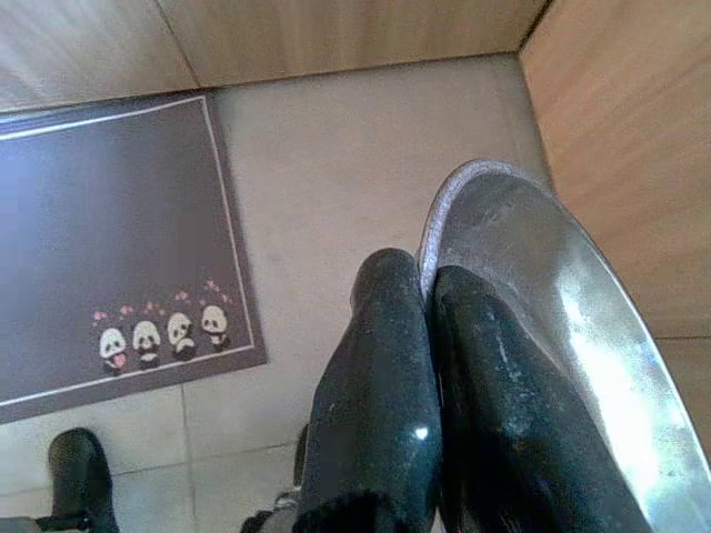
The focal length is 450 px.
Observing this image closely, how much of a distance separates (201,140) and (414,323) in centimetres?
71.4

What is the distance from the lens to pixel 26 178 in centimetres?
68.1

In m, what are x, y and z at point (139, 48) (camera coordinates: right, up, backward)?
(-0.291, 0.285, -0.599)

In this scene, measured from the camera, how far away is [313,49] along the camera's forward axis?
659 millimetres

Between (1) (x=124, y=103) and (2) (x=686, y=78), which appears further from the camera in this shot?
(1) (x=124, y=103)

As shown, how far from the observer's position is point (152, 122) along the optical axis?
27.81 inches

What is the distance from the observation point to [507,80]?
2.479 feet

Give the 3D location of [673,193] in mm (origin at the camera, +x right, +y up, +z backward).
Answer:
(348, 74, -492)

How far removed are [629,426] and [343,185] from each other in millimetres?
566

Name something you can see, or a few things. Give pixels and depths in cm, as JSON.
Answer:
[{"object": "shiny metal dish", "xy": [557, 322], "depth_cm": 20.1}]

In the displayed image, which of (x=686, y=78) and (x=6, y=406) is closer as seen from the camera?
(x=686, y=78)

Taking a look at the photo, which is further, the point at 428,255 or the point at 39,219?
the point at 39,219

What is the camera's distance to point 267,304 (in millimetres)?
669

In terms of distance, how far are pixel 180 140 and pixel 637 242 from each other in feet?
2.180

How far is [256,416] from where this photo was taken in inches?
25.17

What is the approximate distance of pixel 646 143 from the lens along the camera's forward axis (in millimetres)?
515

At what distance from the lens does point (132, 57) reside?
61.2 centimetres

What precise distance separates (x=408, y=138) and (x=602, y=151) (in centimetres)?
28.4
